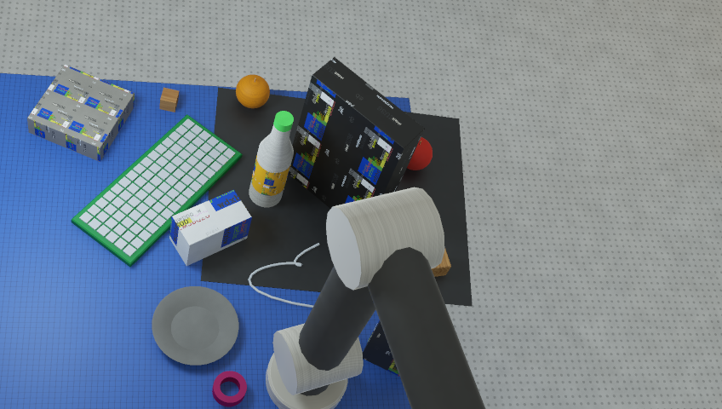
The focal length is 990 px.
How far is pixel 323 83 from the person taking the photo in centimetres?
157.8

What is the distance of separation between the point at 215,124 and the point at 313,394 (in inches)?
22.09

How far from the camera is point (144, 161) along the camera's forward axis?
1.75 m

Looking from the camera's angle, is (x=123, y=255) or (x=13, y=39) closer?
(x=123, y=255)

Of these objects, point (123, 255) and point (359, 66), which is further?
point (359, 66)

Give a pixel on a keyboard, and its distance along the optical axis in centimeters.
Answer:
(157, 190), 172.1 centimeters

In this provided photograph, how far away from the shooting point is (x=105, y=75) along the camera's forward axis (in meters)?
2.72

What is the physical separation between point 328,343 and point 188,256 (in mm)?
374

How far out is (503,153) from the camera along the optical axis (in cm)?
287.6

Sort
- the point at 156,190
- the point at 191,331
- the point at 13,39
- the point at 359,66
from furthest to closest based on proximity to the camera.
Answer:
1. the point at 359,66
2. the point at 13,39
3. the point at 156,190
4. the point at 191,331

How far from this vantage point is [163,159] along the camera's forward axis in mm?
1756

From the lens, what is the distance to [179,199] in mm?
1721

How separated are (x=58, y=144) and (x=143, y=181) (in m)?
0.17

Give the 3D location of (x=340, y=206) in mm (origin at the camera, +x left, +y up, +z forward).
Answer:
(23, -2, 1147)

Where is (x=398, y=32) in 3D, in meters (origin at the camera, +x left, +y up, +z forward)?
(-0.114, 0.527, 3.032)

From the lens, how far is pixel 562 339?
8.516 ft

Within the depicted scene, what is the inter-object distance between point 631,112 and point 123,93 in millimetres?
1813

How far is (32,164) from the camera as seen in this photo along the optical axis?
5.627ft
